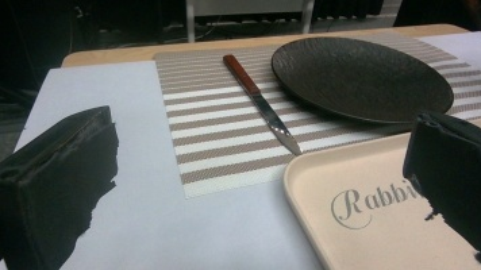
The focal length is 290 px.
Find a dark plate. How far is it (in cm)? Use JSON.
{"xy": [350, 76], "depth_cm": 37.8}
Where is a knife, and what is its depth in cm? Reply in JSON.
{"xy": [277, 126], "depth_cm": 29.7}
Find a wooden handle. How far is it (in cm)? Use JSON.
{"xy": [237, 70], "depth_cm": 37.6}
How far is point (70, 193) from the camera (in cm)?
6.9
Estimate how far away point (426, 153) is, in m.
0.080
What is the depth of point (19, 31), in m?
1.204
